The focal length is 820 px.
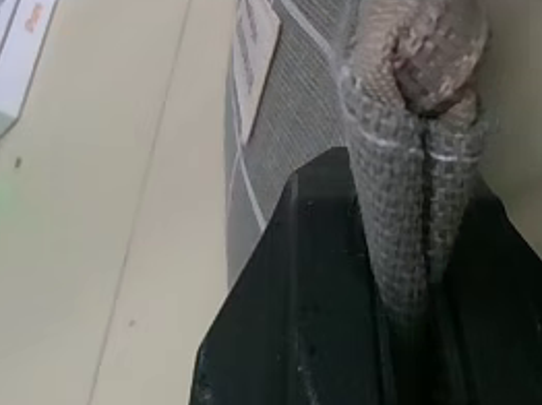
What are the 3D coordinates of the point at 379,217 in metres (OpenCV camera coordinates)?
(0.009, 0.001, 0.065)

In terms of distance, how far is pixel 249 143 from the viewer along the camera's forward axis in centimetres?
15.3

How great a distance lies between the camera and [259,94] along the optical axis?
14.7 centimetres

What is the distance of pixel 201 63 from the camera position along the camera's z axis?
33.4cm

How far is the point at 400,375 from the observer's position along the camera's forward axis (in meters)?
0.067

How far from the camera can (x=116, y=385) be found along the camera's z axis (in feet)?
0.953

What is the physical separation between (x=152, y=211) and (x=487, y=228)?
257 mm

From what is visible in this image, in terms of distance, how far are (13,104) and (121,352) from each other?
0.306m

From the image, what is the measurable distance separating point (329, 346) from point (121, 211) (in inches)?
11.51

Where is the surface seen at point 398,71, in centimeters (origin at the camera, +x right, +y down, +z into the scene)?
(1.0, -1.0, 6.3)

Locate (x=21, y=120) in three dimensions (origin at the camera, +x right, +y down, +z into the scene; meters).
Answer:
(-0.167, -0.055, 0.546)

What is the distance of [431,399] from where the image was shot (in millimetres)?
65

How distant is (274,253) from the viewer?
71mm

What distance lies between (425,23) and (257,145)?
89mm

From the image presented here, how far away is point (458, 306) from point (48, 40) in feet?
1.798

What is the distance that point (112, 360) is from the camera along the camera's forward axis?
0.982 feet

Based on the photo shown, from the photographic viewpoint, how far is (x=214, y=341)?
0.066 m
